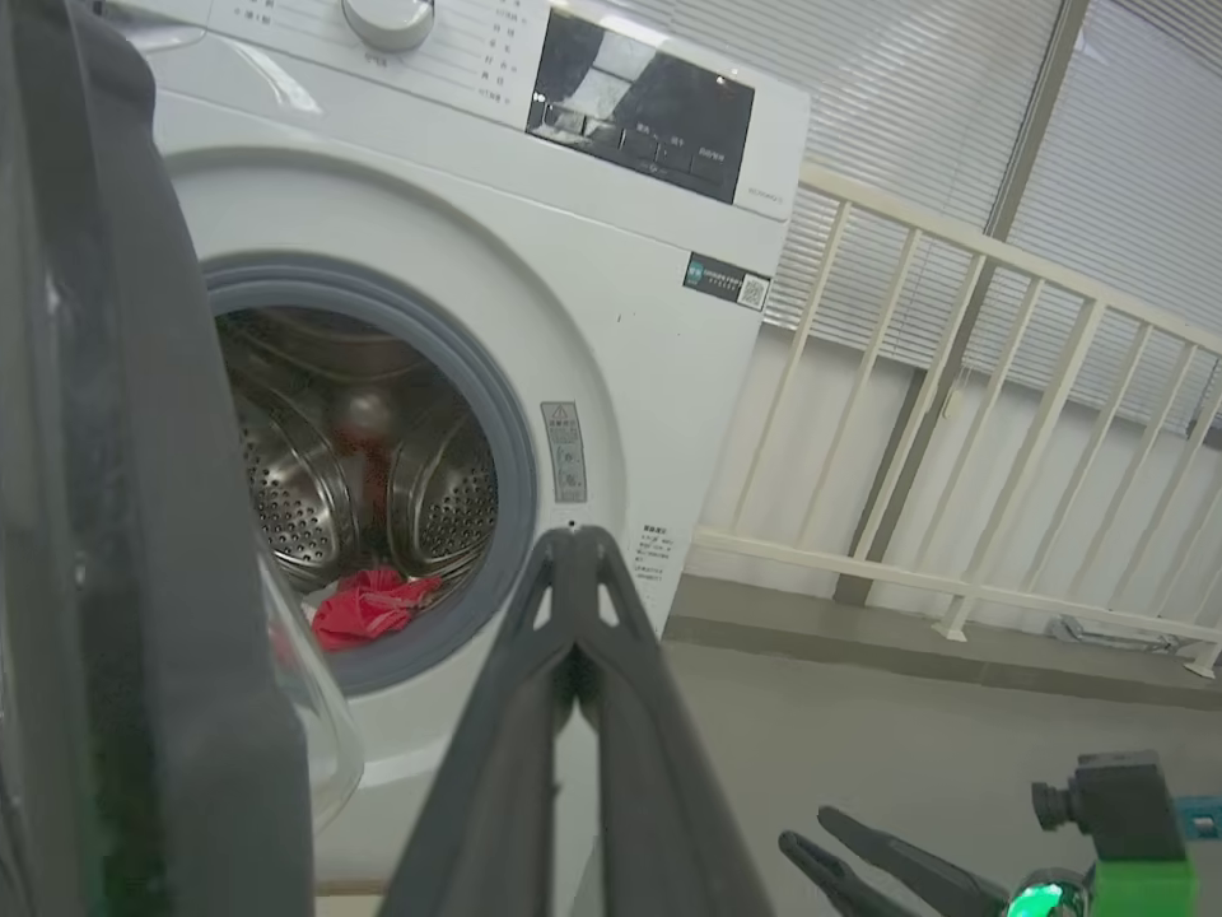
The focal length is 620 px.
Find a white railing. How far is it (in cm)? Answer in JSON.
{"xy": [1181, 549], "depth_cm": 152.3}
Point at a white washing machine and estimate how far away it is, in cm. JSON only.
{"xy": [480, 176], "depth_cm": 39.0}
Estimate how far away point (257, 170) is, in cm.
36.4
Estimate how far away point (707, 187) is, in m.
0.43
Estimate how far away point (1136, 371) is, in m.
1.37
